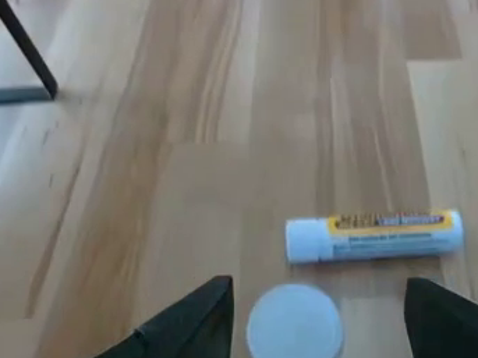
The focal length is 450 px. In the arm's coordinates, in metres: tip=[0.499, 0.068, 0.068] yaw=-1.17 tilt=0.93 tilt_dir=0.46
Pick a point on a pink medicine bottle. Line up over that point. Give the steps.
Pink medicine bottle: at (294, 341)
Where the gripper would land: (329, 322)
Gap right in the picture ≈ -0.010 m
Gap up in the picture ≈ -0.005 m
Picture right, in the arm's axes = (cos(yaw), sin(yaw)) = (cos(-1.17), sin(-1.17)) = (0.390, -0.921)
Picture up, in the arm's axes = (-sin(yaw), cos(yaw)) = (0.921, 0.390)
Move = gap right * picture right + gap up * picture up = -0.010 * (0.390, -0.921) + (-0.005) * (0.921, 0.390) = (-0.009, 0.007) m
Goal = tip + move = (0.499, 0.068) + (-0.009, 0.007) = (0.490, 0.075) m
Length of the move = sqrt((-0.009)^2 + 0.007^2) = 0.011 m
Already lined up (within 0.02 m)? 0.011 < 0.02, so yes
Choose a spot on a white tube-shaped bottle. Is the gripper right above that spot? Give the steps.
White tube-shaped bottle: at (375, 236)
Where the gripper would land: (329, 322)
Gap right in the picture ≈ 0.021 m
Gap up in the picture ≈ 0.054 m
Picture right, in the arm's axes = (cos(yaw), sin(yaw)) = (cos(-1.17), sin(-1.17)) = (0.390, -0.921)
Picture up, in the arm's axes = (-sin(yaw), cos(yaw)) = (0.921, 0.390)
Move = gap right * picture right + gap up * picture up = 0.021 * (0.390, -0.921) + 0.054 * (0.921, 0.390) = (0.058, 0.002) m
Goal = tip + move = (0.499, 0.068) + (0.058, 0.002) = (0.557, 0.070) m
Length of the move = sqrt(0.058^2 + 0.002^2) = 0.058 m
Lined up (within 0.02 m)? 0.058 >= 0.02, so no
